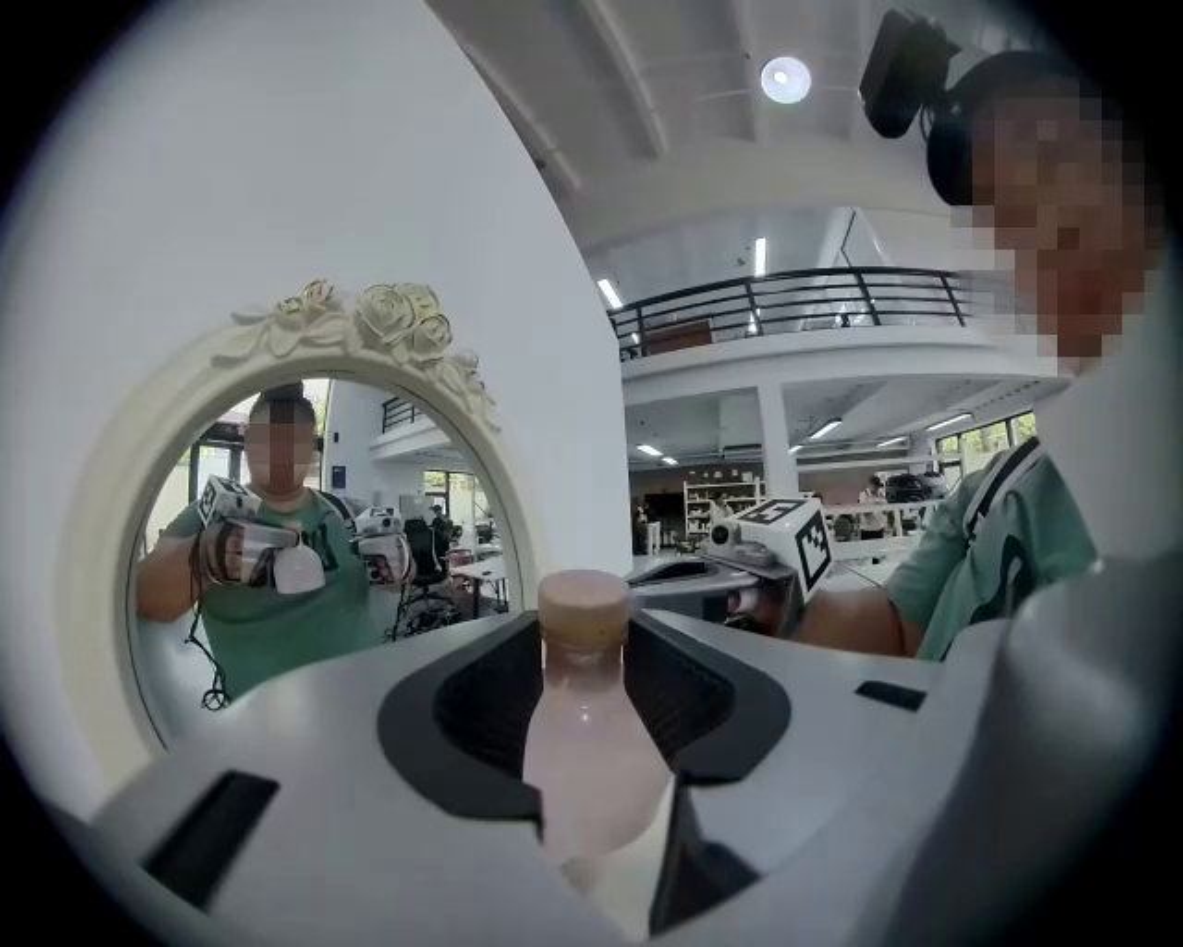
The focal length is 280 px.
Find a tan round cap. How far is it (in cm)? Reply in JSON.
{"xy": [581, 603], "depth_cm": 9.8}
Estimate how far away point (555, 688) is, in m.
0.103
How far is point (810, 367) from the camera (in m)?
2.177
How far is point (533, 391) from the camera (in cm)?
44.4
